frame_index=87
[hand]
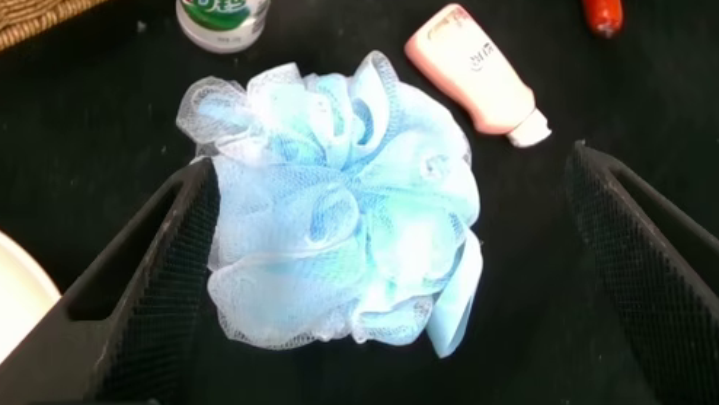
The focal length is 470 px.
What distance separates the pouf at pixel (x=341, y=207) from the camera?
183 mm

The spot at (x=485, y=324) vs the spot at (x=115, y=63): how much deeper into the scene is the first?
44 mm

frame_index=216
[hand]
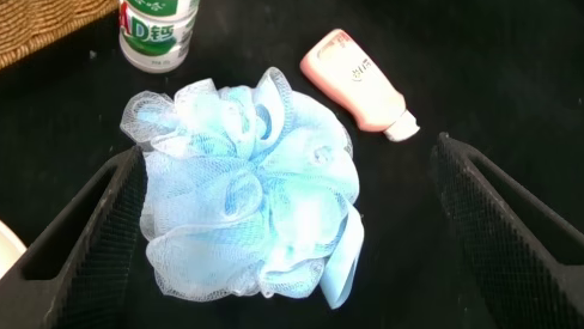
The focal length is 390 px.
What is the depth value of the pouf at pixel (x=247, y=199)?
190 mm

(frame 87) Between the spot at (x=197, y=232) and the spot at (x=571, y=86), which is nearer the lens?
the spot at (x=197, y=232)

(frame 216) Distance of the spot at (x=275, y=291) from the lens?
212 mm

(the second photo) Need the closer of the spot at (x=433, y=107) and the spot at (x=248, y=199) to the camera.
the spot at (x=248, y=199)

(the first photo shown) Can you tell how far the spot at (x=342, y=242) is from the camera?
181 mm

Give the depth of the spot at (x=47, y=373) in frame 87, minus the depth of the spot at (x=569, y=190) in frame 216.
-374 mm

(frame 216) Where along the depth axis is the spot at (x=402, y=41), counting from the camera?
413 mm

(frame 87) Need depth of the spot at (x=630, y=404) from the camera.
326 mm

